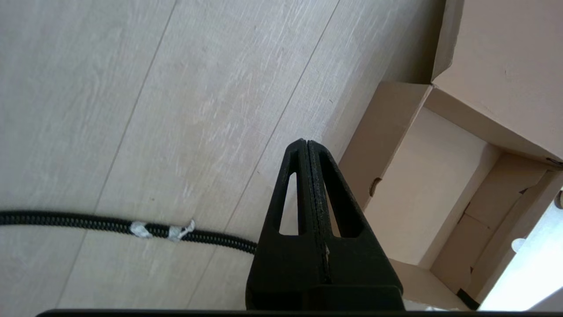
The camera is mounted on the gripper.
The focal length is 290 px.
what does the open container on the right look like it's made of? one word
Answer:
cardboard
Please verify whether the lens is less than 100 centimetres from the surface at (257, 166). Return a boolean.
Answer:
True
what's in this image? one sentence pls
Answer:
A black gripper points down at a light wood-look floor, with an open, empty-looking cardboard box on the right and a black ribbed cable or hose on the left.
The surface at (551, 100) closer than 80 centimetres to the lens? Return a boolean.
Answer:
True
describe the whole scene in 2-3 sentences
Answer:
The camera looks down past a black two-fingered gripper, its fingertips together, at a pale plank floor. An open brown cardboard box sits on the right and looks empty from here. A black ribbed cable or hose with two whitish bits of wrap on it runs in from the left and passes behind the gripper.
For this image, determine the depth of the surface at (179, 232). In cm, please.
Answer:
45.1
Would you say the point @ (387, 145) sits under 52 centimetres away from the camera? Return a boolean.
Answer:
True
